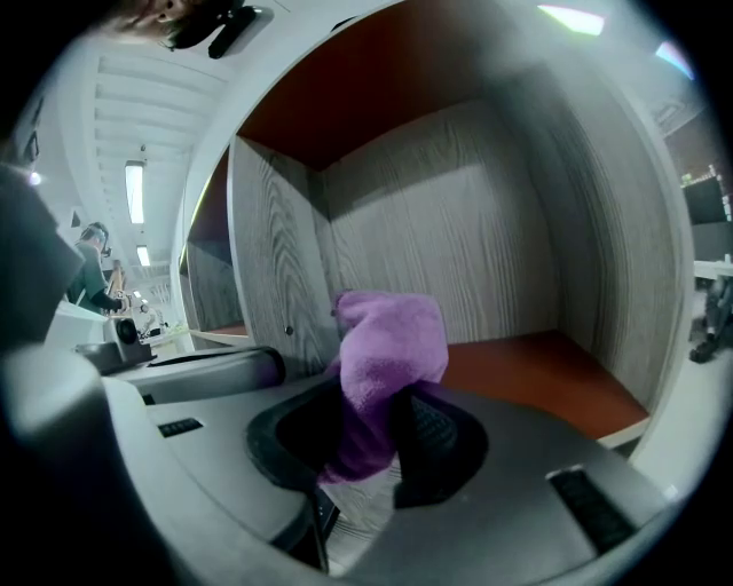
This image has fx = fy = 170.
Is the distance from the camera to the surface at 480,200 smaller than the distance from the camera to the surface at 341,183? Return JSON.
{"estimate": true}
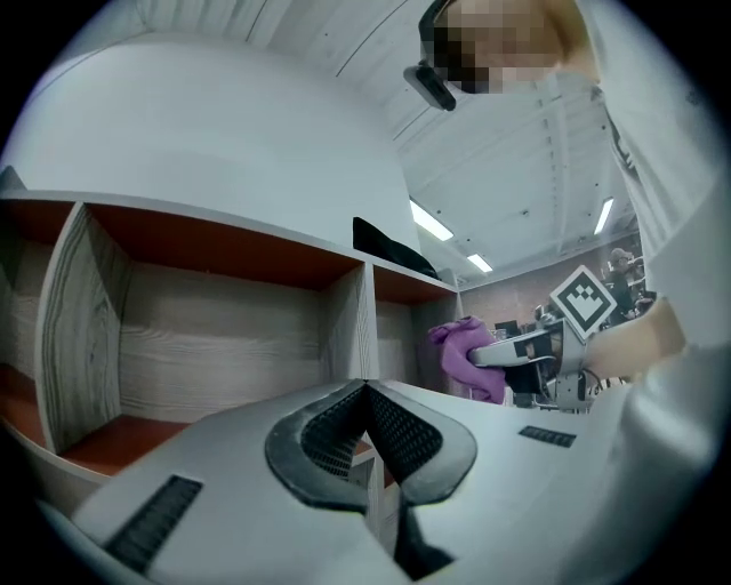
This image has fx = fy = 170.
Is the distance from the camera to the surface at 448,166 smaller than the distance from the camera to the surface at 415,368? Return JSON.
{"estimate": false}
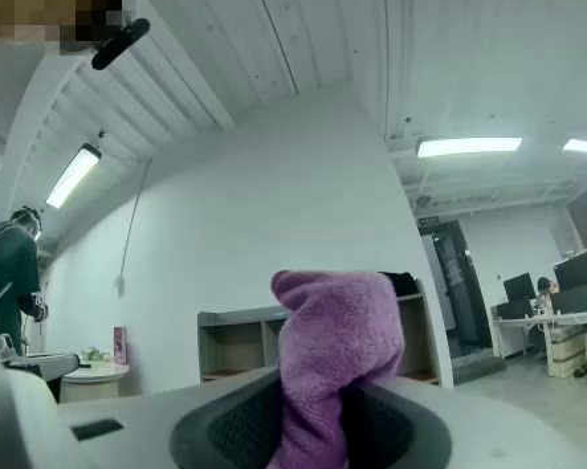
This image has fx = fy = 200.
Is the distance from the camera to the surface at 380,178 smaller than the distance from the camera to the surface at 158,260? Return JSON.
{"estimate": true}
